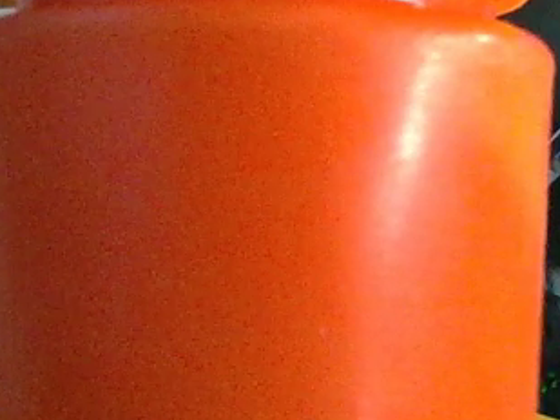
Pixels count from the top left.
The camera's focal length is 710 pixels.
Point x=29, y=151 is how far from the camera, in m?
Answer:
0.049
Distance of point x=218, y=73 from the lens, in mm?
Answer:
46
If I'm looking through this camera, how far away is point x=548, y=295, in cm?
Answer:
58.0
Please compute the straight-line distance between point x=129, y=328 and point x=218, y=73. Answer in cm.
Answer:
1.8
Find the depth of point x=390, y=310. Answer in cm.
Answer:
5.0
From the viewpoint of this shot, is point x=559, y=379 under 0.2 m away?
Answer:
No
